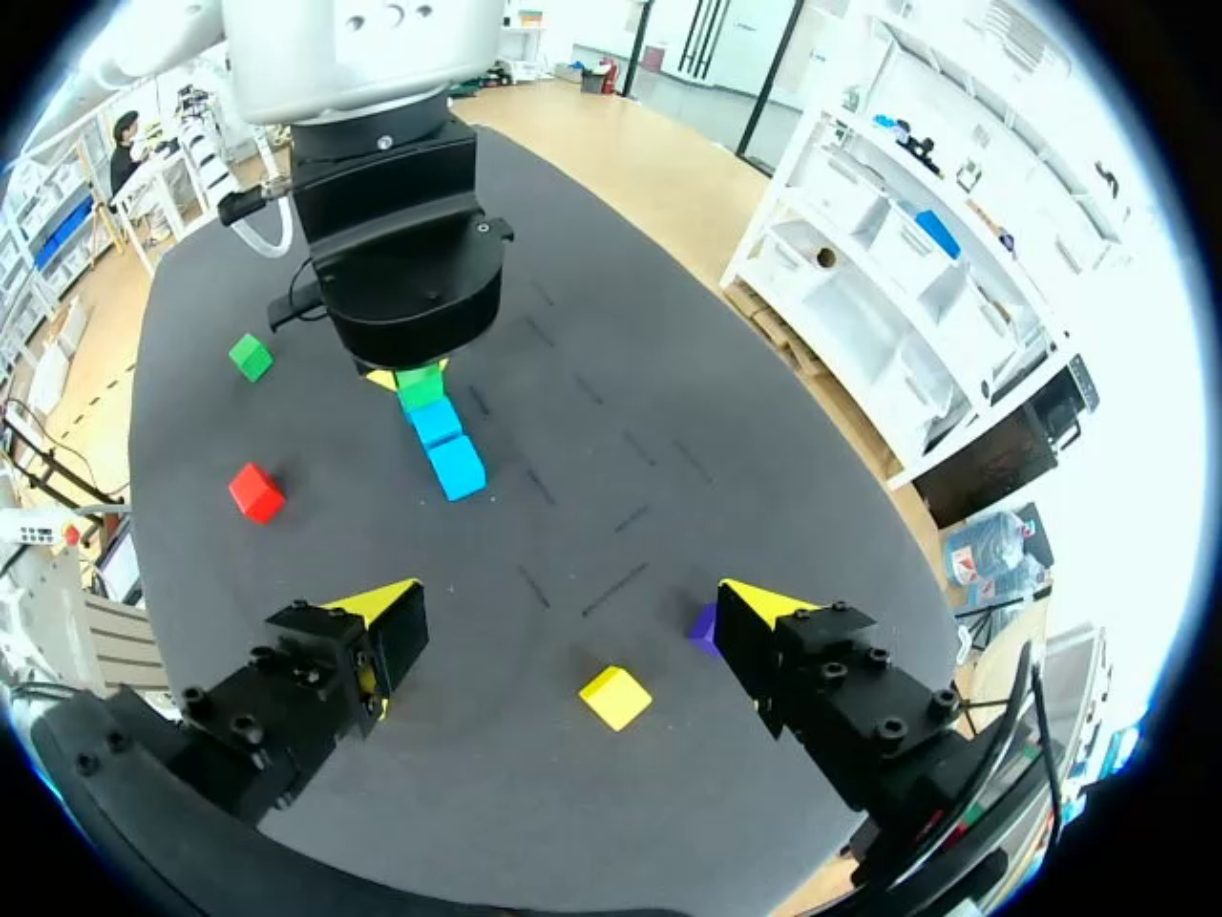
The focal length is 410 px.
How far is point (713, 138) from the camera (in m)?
2.61
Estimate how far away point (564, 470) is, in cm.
30.0
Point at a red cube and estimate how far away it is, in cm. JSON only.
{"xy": [256, 495], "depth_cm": 21.7}
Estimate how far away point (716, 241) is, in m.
1.76
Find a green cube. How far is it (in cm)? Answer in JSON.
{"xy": [252, 358], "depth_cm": 26.9}
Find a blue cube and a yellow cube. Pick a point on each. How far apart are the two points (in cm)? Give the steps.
Blue cube: at (455, 459), depth ≈ 25.9 cm
Yellow cube: at (613, 696), depth ≈ 20.5 cm
Difference across the image ≈ 17.2 cm
Depth difference = 25.9 - 20.5 = 5.4 cm
Total distance = √(difference across the image² + depth difference²) = √(17.2² + 5.4²) = 18.0 cm
